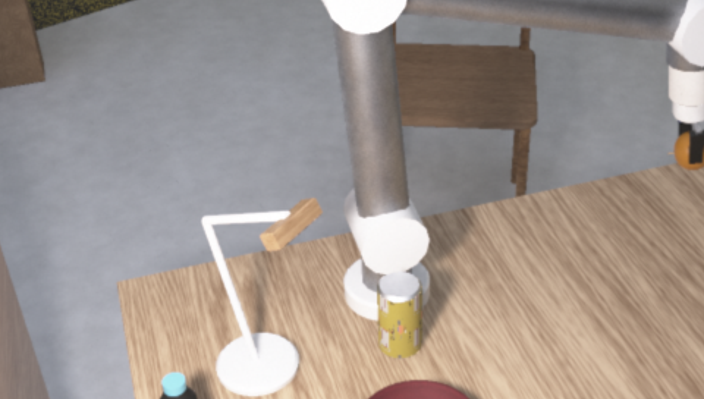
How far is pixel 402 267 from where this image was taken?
149.5 centimetres

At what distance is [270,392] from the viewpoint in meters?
1.422

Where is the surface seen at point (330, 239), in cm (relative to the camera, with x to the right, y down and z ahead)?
(-3.7, 7.1, 171.8)

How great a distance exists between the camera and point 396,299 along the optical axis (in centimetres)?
140.3

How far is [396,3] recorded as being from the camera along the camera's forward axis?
124.3 centimetres

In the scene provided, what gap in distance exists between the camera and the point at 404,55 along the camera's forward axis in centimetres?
278.3

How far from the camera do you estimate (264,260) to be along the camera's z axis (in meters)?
1.679

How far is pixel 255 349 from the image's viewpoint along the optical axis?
1.453 metres

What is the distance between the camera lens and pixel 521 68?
269.4cm

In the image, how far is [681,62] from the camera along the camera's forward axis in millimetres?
1455
